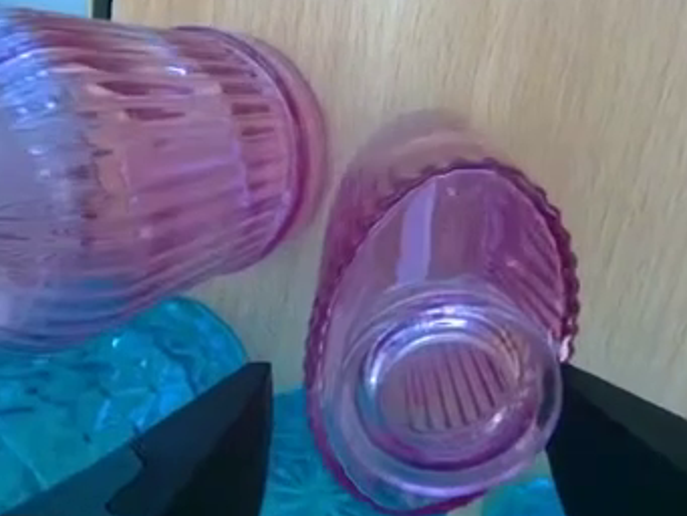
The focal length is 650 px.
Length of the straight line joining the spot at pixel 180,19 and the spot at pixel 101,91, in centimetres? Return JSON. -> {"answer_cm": 8.8}
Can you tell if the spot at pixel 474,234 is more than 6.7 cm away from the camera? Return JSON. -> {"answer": true}
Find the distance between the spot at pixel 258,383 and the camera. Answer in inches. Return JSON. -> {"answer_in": 3.7}
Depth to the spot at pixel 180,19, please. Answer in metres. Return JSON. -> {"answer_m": 0.185}
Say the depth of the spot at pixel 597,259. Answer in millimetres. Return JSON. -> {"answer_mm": 168}
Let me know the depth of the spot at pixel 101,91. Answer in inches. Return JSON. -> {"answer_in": 4.2}
